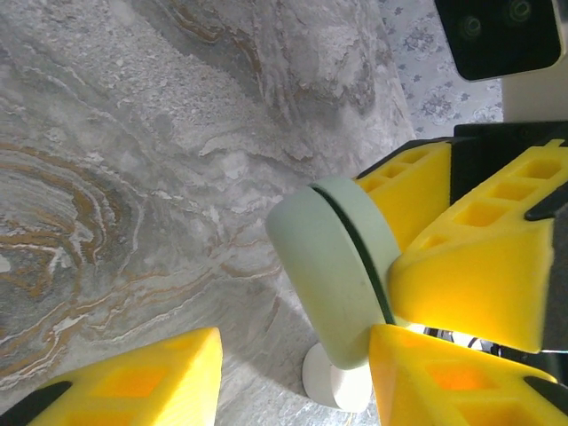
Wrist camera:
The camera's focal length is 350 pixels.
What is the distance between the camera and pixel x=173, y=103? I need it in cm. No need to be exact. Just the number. 18
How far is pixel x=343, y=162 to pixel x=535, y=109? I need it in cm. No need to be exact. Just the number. 20
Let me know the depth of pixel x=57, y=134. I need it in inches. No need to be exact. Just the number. 5
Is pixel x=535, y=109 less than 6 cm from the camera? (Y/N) N
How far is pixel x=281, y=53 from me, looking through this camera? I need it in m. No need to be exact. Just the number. 0.27
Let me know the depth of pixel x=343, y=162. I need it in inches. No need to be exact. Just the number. 13
